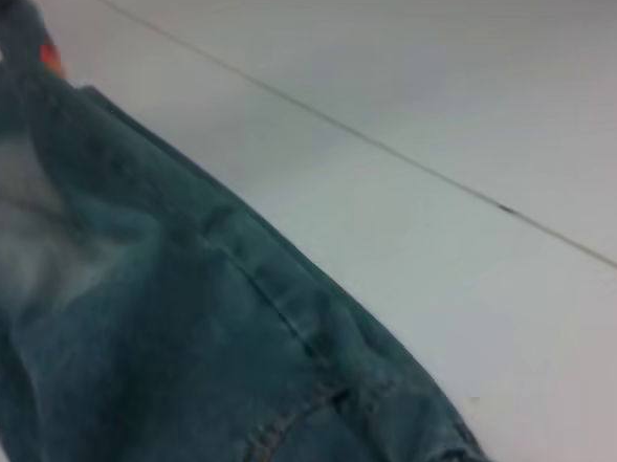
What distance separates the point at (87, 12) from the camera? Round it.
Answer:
Roughly 28 inches from the viewpoint.
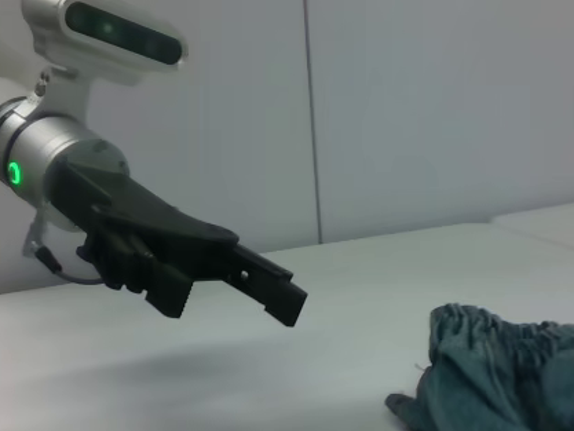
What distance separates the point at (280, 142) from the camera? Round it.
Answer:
Roughly 35 inches from the viewpoint.
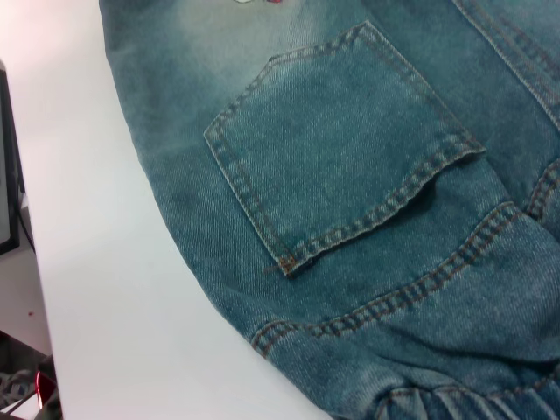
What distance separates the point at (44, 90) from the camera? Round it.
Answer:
Roughly 15 inches from the viewpoint.
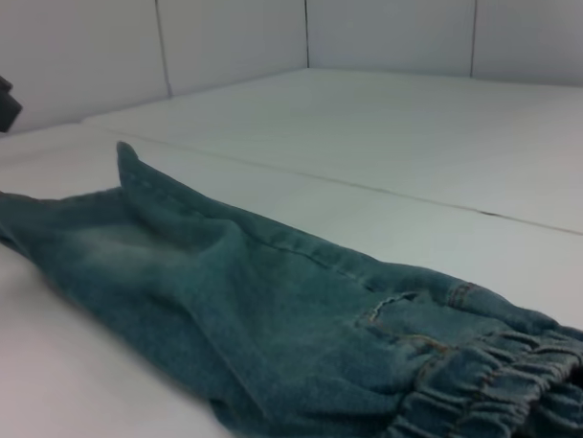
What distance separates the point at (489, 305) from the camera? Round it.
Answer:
Roughly 12 inches from the viewpoint.
